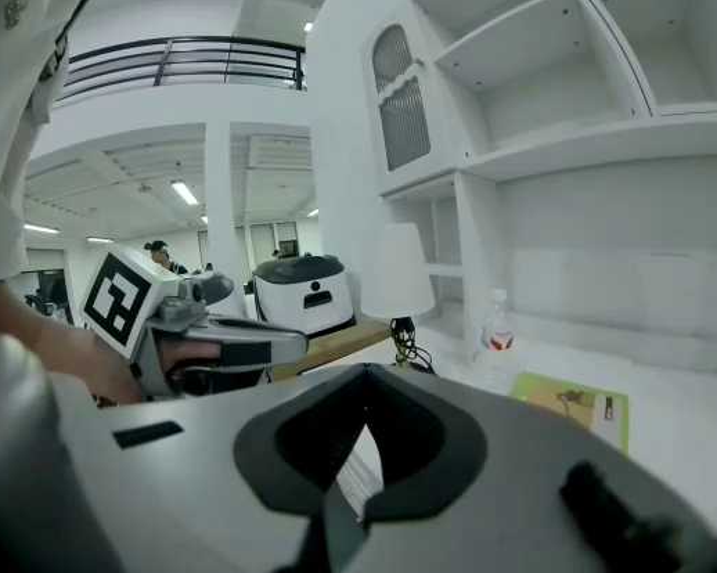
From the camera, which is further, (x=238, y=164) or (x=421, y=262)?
(x=238, y=164)

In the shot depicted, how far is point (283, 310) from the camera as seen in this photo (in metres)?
1.094

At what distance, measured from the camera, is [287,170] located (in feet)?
9.825

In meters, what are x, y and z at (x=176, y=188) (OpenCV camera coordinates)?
(-2.656, -1.327, 2.275)

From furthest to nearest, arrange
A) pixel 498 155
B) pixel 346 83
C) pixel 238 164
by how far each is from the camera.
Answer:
pixel 238 164, pixel 346 83, pixel 498 155

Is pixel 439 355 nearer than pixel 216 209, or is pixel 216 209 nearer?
pixel 439 355

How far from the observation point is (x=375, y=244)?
1.286 ft

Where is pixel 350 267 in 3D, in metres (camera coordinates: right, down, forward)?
(-0.055, -0.134, 1.502)

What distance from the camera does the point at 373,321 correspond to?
1.199 meters

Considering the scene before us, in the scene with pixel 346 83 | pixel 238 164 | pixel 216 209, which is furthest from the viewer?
pixel 238 164

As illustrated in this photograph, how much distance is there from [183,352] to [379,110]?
2.610 ft

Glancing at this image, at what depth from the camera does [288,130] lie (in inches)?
70.10

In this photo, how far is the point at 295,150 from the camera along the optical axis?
8.150 ft

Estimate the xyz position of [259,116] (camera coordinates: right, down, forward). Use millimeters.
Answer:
(-972, -1591, 1517)

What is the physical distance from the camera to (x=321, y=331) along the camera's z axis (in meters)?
1.209

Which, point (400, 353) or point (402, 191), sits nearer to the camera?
point (400, 353)

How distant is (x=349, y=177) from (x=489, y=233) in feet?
3.448

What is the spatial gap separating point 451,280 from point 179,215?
17.382 feet

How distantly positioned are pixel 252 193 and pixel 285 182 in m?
0.749

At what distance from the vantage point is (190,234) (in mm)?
4004

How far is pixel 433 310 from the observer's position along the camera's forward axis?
83.7 cm

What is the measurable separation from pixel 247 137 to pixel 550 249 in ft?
9.386

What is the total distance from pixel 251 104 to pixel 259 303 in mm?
1901
